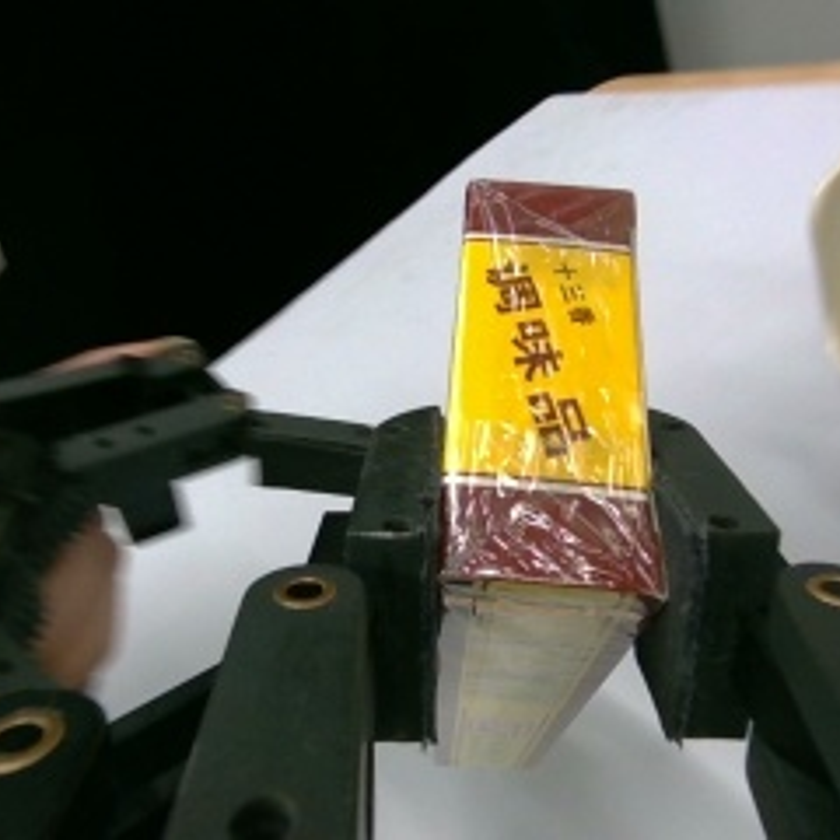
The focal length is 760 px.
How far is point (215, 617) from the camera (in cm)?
31.5
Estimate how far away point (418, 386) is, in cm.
37.6
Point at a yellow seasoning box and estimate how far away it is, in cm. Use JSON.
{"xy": [551, 582], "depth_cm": 7.8}
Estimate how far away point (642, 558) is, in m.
0.080
